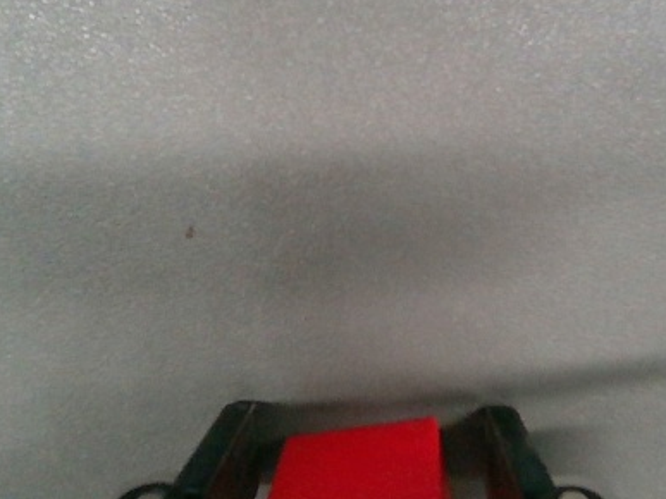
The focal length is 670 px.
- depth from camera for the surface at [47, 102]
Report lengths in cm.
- Estimated at 13.8 cm.
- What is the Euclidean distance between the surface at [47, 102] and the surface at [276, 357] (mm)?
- ~70 mm
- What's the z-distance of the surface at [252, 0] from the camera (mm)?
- Roughly 129 mm.
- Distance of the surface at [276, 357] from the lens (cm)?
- The camera is 14.8 cm from the surface at [276, 357].
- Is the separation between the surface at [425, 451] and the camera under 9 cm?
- No
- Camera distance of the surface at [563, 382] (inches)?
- I'd estimate 5.6 in.
